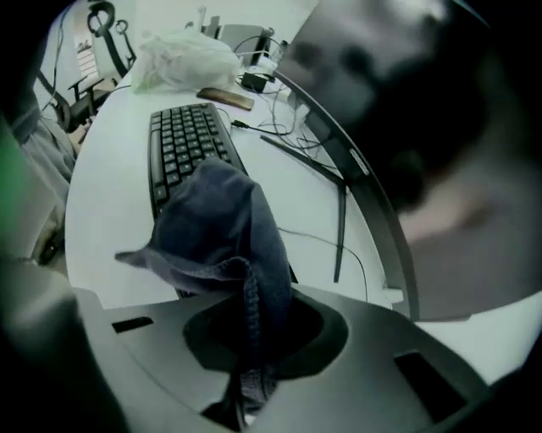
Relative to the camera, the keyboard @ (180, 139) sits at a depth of 6.2 inches.
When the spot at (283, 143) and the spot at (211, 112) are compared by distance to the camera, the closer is the spot at (211, 112).
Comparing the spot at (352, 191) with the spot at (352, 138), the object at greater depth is the spot at (352, 191).
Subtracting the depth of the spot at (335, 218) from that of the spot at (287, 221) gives -1.7 inches.
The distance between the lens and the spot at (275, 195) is 8.5 inches.
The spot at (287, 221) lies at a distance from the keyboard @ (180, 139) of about 8.5 inches.
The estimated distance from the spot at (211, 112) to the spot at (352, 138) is 10.4 inches.
